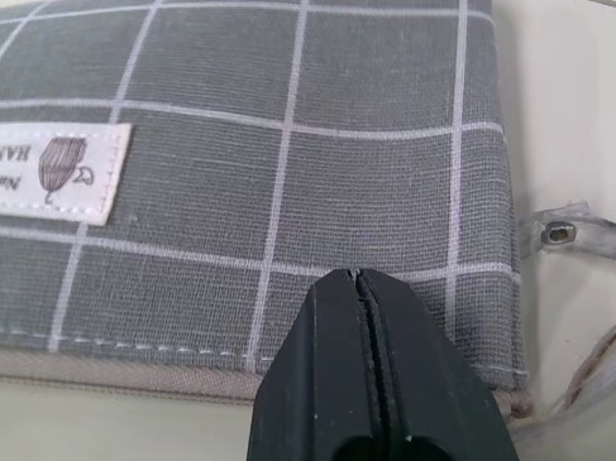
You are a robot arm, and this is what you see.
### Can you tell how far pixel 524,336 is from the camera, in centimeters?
roughly 10.6 cm

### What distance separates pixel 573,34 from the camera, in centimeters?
roughly 14.9 cm

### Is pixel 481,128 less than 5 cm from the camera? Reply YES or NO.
NO

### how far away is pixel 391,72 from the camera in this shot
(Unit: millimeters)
roughly 124 mm

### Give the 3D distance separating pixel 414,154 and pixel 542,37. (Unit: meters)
roughly 0.072 m

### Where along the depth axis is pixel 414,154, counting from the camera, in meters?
roughly 0.112 m

